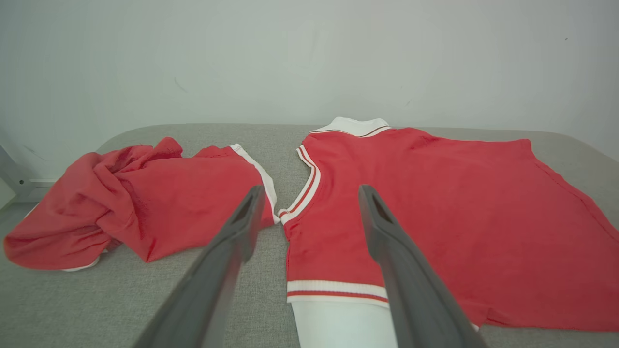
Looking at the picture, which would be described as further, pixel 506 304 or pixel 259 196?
pixel 506 304

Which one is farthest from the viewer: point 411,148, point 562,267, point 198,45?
point 198,45

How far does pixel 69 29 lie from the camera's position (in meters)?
0.454

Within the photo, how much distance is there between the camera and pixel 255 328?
18.1 cm

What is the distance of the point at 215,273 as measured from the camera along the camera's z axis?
66mm

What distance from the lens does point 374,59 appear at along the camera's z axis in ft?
1.788

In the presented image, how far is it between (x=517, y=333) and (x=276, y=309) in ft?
0.679

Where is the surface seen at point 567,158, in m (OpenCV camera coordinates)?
(0.480, -0.015, 0.412)

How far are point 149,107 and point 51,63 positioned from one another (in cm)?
21.5

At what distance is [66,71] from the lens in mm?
500

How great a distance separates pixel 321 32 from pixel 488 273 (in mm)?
504

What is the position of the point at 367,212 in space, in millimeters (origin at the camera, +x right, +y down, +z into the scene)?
(23, 17, 91)

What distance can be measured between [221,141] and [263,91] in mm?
237

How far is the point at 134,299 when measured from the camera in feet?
0.617

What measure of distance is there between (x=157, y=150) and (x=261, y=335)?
22.4cm

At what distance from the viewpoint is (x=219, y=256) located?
70mm

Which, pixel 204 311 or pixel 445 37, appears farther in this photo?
pixel 445 37

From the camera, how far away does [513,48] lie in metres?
0.552

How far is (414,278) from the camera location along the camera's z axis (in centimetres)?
6.3

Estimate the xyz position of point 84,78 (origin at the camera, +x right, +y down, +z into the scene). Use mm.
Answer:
(-512, -203, 514)

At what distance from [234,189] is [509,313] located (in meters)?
0.279

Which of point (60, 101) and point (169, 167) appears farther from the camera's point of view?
point (60, 101)

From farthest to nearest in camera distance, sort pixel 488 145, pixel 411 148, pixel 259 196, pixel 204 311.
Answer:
pixel 488 145
pixel 411 148
pixel 259 196
pixel 204 311
